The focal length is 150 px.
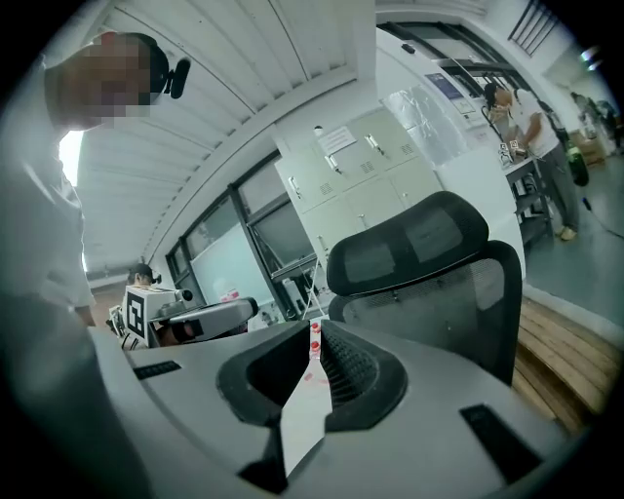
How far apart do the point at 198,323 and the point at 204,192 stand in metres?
2.379

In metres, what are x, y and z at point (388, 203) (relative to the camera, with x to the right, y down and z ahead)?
(0.448, -0.270, 0.803)

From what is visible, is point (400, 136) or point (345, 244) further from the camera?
point (400, 136)

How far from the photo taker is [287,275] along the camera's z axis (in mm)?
1855

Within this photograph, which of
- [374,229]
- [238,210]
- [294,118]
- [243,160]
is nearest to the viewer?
[374,229]

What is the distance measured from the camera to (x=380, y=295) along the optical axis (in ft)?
1.235

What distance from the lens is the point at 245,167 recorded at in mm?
1780

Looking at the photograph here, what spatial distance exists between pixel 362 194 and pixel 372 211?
11.9 centimetres

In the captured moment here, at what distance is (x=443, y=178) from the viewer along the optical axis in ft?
2.242

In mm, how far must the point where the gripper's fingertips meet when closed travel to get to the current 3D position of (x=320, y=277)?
1772

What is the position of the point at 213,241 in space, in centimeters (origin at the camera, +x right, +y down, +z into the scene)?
(-165.1, -12.3, 217.7)

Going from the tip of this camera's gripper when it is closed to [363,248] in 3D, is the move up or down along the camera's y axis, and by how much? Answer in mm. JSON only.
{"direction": "up", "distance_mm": 55}

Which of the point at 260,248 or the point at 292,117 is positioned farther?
the point at 260,248

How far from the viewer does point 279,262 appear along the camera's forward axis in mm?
1935

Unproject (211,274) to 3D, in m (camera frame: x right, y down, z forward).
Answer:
(-1.743, 0.441, 2.226)

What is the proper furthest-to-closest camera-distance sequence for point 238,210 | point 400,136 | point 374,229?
point 238,210, point 400,136, point 374,229

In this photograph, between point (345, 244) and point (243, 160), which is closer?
point (345, 244)

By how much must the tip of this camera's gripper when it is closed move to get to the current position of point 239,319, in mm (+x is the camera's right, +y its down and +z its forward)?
(-77, 28, 43)

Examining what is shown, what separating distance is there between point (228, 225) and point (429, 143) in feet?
8.179

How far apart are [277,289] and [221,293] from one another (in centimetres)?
69.6

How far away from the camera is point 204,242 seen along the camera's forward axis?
2.243 m

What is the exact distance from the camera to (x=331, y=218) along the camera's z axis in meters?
0.899

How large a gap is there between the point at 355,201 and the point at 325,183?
0.723 feet

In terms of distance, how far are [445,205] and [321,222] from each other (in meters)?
0.722

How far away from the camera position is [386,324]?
36.1 cm

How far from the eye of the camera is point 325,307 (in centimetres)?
181.4

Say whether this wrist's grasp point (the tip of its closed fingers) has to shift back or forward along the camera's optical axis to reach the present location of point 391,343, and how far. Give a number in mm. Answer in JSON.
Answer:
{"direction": "back", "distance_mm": 36}
